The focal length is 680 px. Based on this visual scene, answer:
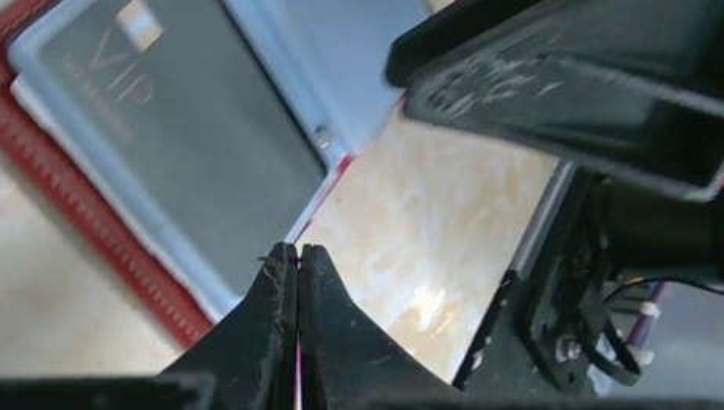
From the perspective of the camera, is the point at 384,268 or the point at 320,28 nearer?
the point at 320,28

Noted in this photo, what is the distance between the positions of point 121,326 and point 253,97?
7.1 cm

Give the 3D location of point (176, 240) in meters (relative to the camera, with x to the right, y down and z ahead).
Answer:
(-0.048, 0.009, 0.170)

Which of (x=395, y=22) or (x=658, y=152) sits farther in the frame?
(x=395, y=22)

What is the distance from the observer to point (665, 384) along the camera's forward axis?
19.01 inches

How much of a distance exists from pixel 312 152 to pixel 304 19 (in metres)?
0.041

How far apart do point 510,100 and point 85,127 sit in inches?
4.00

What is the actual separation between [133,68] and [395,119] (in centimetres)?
11.8

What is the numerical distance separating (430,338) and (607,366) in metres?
0.106

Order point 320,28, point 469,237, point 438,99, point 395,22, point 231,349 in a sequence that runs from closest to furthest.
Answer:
point 231,349
point 438,99
point 320,28
point 395,22
point 469,237

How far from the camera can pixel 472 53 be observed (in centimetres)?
16.0

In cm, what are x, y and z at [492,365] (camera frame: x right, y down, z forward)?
(5.7, 7.1, 31.2)

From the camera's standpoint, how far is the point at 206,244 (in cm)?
17.7

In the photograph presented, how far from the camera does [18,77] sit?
13.9 centimetres

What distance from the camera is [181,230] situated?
0.560 ft

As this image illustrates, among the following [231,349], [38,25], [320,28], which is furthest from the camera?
[320,28]

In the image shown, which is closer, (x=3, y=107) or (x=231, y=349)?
(x=231, y=349)

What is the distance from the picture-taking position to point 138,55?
159 millimetres

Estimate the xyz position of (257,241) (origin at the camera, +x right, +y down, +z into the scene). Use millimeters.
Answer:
(-30, 10, 191)

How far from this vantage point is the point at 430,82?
0.163 meters

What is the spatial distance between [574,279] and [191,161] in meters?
0.240

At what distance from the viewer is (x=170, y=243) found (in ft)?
0.553

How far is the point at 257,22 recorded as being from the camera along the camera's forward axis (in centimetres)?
18.9
